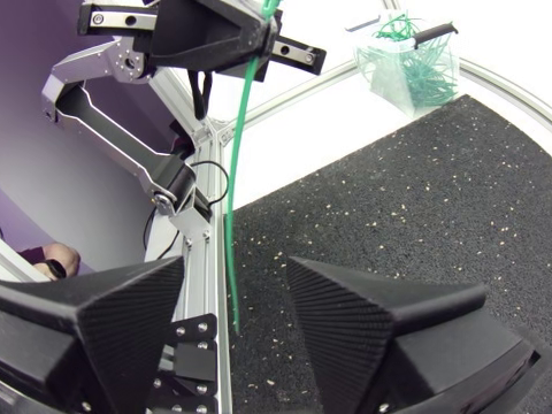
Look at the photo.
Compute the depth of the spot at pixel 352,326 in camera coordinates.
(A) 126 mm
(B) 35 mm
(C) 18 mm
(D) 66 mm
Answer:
D
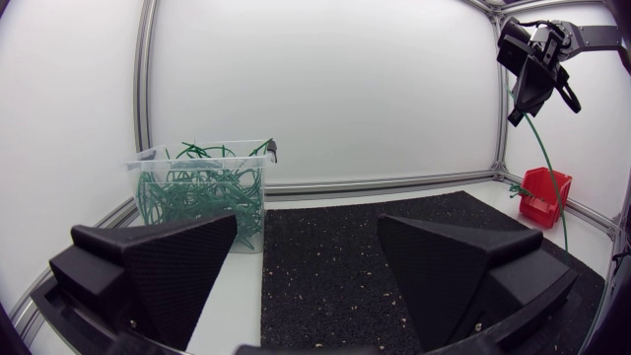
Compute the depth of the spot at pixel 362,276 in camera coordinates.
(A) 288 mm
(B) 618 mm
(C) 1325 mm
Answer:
A
